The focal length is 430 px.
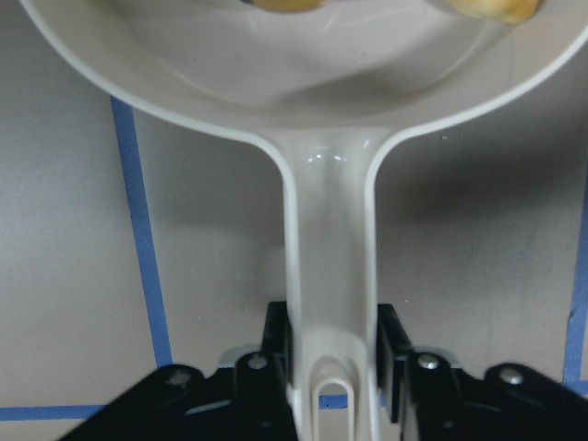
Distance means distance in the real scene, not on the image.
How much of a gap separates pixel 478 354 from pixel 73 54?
0.805ft

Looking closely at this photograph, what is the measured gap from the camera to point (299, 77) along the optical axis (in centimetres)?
19.1

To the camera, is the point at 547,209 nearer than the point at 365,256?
No

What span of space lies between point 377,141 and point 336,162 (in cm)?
1.6

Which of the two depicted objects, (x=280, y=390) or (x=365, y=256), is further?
(x=365, y=256)

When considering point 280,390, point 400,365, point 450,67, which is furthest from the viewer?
point 450,67

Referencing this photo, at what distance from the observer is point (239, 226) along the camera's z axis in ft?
0.75

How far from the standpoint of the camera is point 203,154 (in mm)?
220

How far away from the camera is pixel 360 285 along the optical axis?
14.8 centimetres

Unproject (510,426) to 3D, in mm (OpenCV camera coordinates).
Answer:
(50, 48, 98)

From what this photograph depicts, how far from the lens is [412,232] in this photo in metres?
0.23

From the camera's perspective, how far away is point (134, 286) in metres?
0.24

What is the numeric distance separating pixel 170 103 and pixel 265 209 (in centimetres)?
8.2

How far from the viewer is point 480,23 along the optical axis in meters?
0.18

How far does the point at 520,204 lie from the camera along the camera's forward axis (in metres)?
0.22

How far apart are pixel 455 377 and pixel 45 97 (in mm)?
219

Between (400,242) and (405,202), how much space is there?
0.072 ft

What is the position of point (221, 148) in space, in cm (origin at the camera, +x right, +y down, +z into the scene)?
(-3.7, -3.7, 21.9)

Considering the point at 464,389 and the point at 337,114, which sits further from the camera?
the point at 337,114

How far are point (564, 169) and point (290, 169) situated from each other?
0.16m

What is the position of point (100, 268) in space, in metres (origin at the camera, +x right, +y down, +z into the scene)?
(-0.106, 0.026, 0.237)

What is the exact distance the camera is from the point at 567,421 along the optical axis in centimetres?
8.6

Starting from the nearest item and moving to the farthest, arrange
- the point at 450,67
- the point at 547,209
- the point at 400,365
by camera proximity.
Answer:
the point at 400,365 → the point at 450,67 → the point at 547,209
